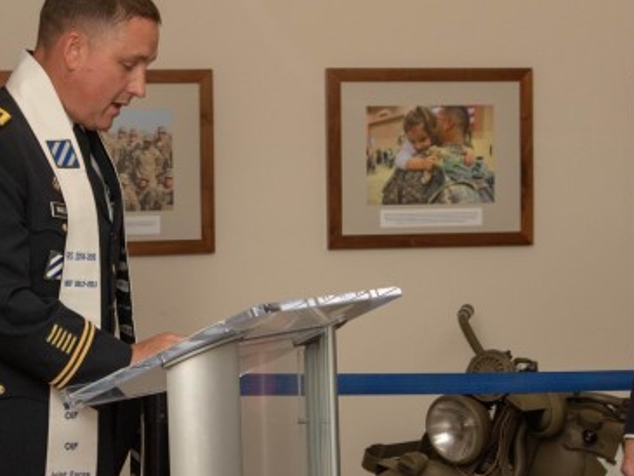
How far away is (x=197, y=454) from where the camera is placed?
198 centimetres

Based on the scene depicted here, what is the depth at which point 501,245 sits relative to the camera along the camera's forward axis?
537 cm

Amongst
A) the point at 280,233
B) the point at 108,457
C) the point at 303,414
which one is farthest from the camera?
the point at 280,233

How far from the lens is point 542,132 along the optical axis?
5.41m

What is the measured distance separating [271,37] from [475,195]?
922mm

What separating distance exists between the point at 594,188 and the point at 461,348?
0.77 m

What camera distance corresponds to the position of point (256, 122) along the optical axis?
5.25 metres

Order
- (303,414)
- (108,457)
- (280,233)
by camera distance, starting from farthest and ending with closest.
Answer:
(280,233) > (108,457) > (303,414)

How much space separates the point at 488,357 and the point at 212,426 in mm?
2872

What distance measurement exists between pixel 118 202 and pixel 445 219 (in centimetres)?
240

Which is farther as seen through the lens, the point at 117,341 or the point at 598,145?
the point at 598,145

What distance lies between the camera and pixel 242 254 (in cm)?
526

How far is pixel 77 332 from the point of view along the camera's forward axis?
8.84ft

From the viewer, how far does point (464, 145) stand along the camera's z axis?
17.5 feet

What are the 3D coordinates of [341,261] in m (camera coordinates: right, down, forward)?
(0.09, 0.08, 5.30)

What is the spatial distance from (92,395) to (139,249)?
3.03 metres

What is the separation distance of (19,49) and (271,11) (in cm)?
87

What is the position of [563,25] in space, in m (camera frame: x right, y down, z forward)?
(0.90, -0.78, 5.39)

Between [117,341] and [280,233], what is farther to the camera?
[280,233]

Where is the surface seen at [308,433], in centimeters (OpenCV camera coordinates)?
(-1, 32, 242)

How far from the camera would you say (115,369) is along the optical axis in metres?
2.69

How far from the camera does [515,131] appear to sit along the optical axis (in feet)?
17.6
